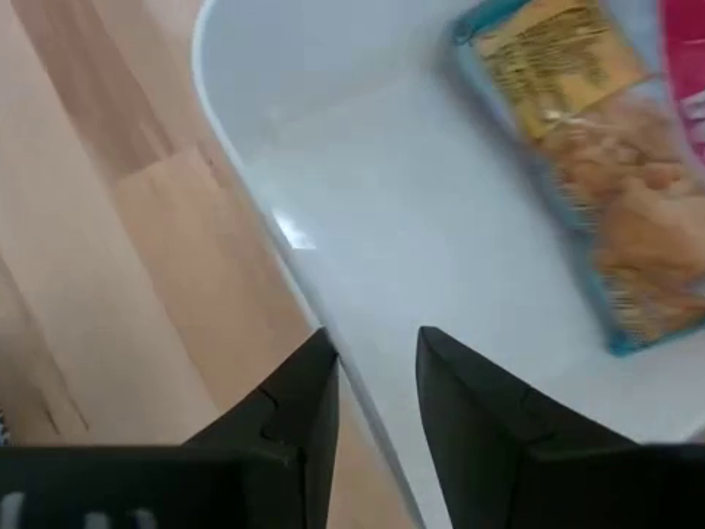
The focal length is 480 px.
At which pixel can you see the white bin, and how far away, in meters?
[447,252], 0.188 meters

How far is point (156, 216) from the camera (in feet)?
0.576

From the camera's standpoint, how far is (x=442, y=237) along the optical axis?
0.618 ft

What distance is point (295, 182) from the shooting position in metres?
0.182

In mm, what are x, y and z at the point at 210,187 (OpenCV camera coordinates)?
(-54, -29, 179)

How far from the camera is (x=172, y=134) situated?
178mm

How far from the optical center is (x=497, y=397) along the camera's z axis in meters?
0.072

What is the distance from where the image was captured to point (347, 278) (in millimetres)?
182

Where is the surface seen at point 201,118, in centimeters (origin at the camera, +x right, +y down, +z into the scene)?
(-5.7, -5.6, 18.0)

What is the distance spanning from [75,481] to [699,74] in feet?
0.659

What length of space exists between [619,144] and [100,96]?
18.6 cm

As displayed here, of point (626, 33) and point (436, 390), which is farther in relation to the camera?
point (626, 33)

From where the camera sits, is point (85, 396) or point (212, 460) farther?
point (85, 396)

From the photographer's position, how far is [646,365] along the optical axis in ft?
0.579

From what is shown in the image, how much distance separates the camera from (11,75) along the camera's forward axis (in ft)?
0.555

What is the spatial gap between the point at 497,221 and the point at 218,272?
0.361ft

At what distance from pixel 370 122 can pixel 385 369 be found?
0.313 feet
